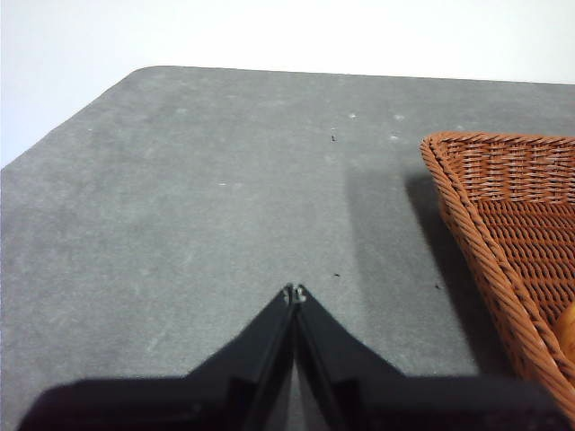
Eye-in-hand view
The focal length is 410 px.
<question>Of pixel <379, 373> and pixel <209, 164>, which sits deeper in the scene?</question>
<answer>pixel <209, 164></answer>
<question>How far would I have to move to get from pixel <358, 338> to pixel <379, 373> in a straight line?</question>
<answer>18.5cm</answer>
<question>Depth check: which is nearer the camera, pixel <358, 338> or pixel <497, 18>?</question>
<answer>pixel <358, 338></answer>
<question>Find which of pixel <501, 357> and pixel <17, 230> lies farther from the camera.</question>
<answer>pixel <17, 230></answer>
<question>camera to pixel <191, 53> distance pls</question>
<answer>70.9cm</answer>
